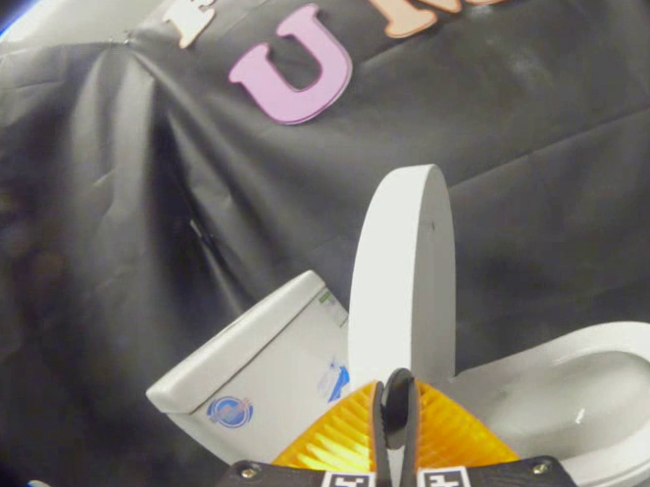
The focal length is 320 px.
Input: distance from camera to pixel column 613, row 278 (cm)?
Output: 48.7 centimetres
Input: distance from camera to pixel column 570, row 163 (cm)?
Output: 48.5 centimetres
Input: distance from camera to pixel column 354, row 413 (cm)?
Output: 10.8 centimetres
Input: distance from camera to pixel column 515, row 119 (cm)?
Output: 52.1 centimetres
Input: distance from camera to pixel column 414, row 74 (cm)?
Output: 59.2 centimetres
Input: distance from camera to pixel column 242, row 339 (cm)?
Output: 34.6 centimetres
